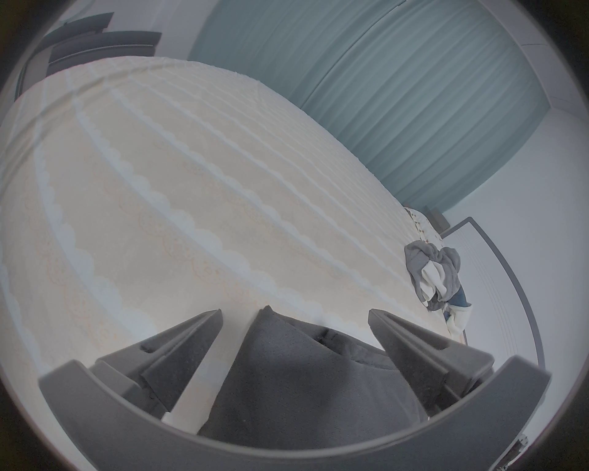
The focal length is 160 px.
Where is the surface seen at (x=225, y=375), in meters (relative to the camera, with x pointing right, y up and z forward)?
(-0.045, -0.091, 0.078)

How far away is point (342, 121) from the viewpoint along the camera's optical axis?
115.3cm

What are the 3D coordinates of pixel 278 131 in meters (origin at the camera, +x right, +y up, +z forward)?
(-0.039, 0.266, 0.362)

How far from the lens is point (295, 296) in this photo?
0.466 feet

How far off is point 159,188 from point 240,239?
9.0 cm

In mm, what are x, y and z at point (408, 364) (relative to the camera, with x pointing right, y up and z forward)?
(49, -55, 46)

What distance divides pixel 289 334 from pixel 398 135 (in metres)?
1.59

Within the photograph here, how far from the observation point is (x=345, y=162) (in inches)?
24.61

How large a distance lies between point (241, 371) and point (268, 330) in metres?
0.03

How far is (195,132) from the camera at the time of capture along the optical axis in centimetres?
18.0

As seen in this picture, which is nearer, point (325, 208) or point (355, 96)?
point (325, 208)

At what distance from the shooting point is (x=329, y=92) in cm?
103.1

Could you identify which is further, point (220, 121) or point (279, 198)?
point (220, 121)

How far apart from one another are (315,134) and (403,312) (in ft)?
2.35

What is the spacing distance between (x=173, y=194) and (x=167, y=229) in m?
0.04

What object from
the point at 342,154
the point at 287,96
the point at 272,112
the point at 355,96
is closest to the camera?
the point at 272,112

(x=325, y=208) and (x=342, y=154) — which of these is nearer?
(x=325, y=208)

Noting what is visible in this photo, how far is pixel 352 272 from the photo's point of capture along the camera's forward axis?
0.21 metres

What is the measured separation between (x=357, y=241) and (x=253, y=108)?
0.45m

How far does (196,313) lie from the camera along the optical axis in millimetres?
90

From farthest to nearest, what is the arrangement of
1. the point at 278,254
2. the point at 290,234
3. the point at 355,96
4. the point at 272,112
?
1. the point at 355,96
2. the point at 272,112
3. the point at 290,234
4. the point at 278,254

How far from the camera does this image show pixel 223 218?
5.56 inches

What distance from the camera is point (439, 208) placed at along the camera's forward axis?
1264mm
